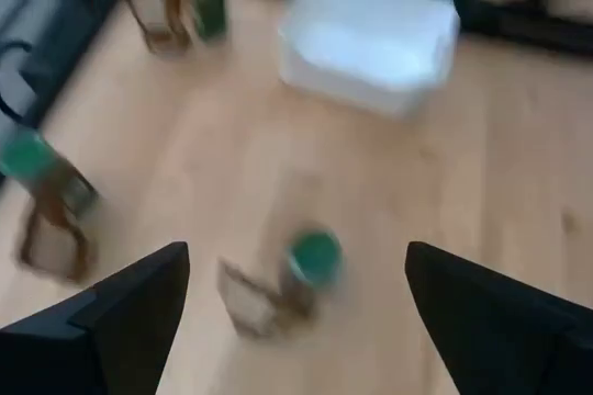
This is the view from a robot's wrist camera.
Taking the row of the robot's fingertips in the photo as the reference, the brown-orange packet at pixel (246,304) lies below it.
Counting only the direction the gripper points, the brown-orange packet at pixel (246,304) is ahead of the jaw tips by 14 centimetres.
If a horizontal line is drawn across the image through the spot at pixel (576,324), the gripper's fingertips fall above it.
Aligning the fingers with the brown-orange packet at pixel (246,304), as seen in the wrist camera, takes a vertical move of 12 centimetres down.
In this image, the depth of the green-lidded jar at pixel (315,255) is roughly 27 centimetres.
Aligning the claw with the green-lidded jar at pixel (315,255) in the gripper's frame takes 3 centimetres right and 8 centimetres down.
